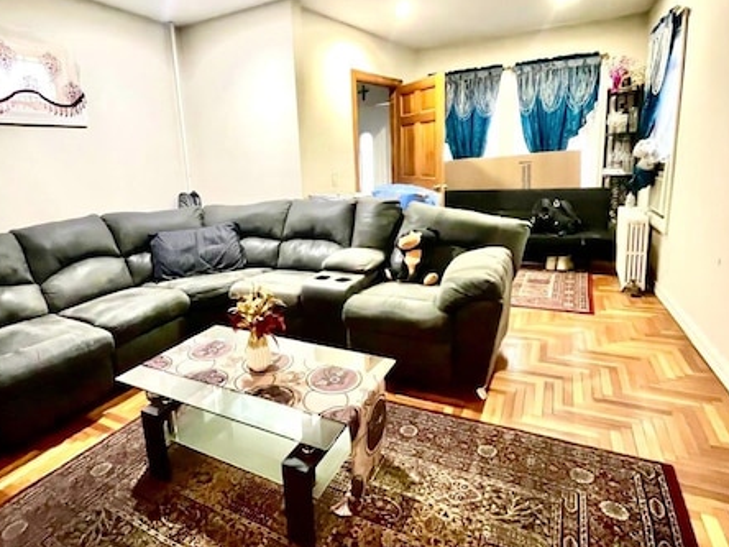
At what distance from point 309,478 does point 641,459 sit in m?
1.35

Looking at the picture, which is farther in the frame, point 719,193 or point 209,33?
point 209,33

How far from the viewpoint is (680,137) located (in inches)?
127

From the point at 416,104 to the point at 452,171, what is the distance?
40.2 inches

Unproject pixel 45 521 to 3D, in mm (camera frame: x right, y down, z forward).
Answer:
(-1154, 888, 1508)

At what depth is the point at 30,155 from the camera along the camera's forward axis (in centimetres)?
270

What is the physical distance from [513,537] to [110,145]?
3589 mm

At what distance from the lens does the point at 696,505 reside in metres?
1.68

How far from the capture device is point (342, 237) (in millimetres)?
3163

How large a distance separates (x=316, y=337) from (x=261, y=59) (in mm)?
2442

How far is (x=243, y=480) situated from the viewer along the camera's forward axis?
67.8 inches

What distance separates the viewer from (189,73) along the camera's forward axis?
382 cm

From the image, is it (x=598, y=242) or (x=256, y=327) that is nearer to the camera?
(x=256, y=327)

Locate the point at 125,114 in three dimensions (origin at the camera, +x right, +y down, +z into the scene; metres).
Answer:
(-2.02, -1.34, 3.36)

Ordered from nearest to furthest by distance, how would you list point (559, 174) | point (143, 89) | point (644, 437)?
point (644, 437)
point (143, 89)
point (559, 174)

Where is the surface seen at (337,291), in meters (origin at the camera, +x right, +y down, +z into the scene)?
(-0.17, 0.10, 2.52)

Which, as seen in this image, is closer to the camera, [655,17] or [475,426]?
[475,426]

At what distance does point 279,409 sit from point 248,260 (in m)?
1.96

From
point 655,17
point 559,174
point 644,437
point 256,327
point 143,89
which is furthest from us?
point 559,174

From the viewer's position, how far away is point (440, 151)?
486 cm

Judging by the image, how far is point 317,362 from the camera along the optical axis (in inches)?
72.1

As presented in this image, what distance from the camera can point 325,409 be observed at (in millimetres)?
1502

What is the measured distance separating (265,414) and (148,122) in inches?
124
